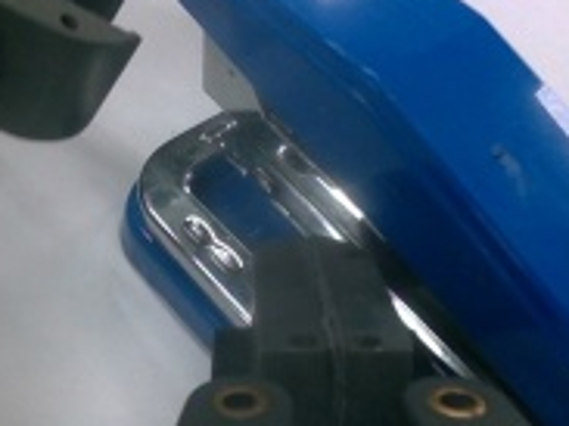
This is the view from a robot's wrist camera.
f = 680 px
Checking: how far is pixel (x=427, y=306) from pixel (x=436, y=26), in meters?
Answer:
0.037 m.
Checking: how far is pixel (x=259, y=35) from pixel (x=539, y=69), in meters?
Answer:
0.110 m.
Checking: how far is pixel (x=306, y=29) from pixel (x=480, y=284), in meters?
Answer:
0.040 m.
How far does the camera sit from pixel (x=461, y=234), in meters?
Answer:
0.083 m.
From this vantage point, how far off is pixel (x=436, y=26), in meters?
Answer:
0.093 m.
Pixel (x=480, y=284) is how far from the camera, in meters?
Answer:
0.084 m.
